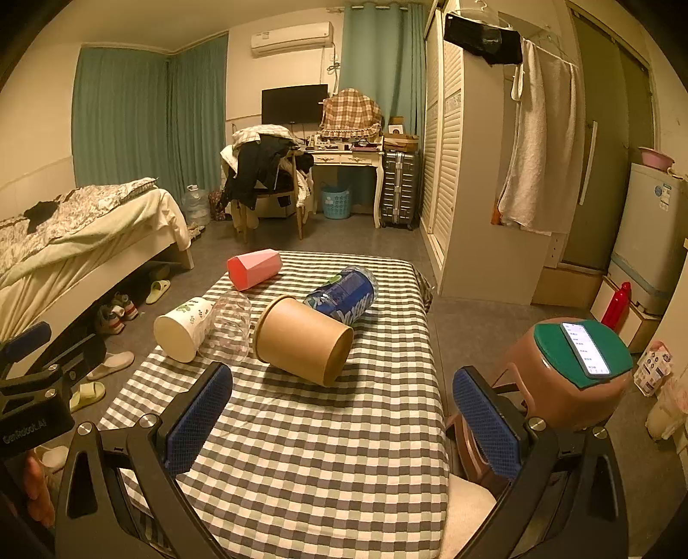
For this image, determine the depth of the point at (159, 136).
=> 2.40 m.
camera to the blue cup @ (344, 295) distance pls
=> 0.35 m.
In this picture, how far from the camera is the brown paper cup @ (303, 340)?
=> 0.26 m.
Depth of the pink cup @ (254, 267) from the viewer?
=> 0.45 m.
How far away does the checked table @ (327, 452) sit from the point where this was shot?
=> 0.21 m.
